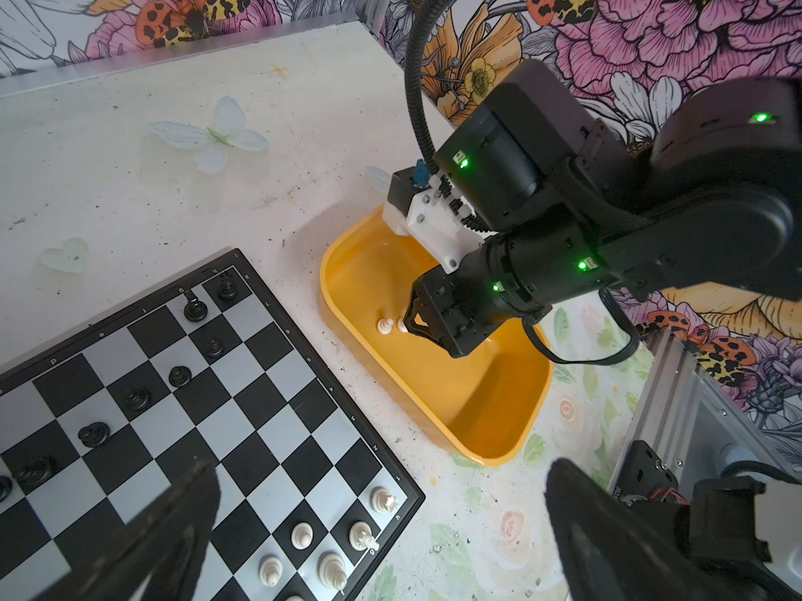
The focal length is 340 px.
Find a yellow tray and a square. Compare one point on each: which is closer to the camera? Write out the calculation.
Yellow tray: pixel (472, 399), depth ≈ 37.9 cm
Square: pixel (67, 384), depth ≈ 25.0 cm
Compare the depths: 25.0 < 37.9
Closer to the camera: square
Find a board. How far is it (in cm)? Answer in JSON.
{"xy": [261, 414], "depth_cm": 28.7}
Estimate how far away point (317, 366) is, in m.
0.319
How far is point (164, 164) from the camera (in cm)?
36.0
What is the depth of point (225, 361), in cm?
29.3
